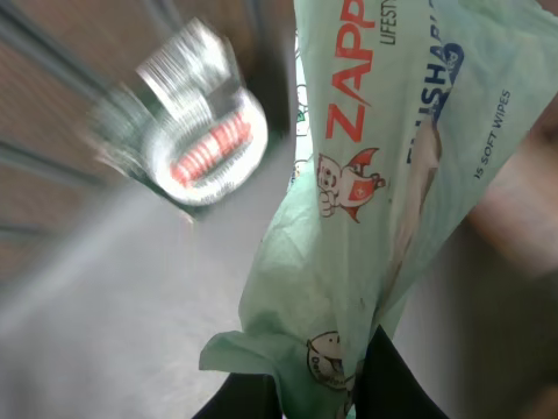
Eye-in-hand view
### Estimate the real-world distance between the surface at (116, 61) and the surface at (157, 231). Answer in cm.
approx. 9.8 centimetres

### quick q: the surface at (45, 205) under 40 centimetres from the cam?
yep

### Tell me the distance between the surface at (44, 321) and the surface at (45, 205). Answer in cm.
approx. 7.3 centimetres

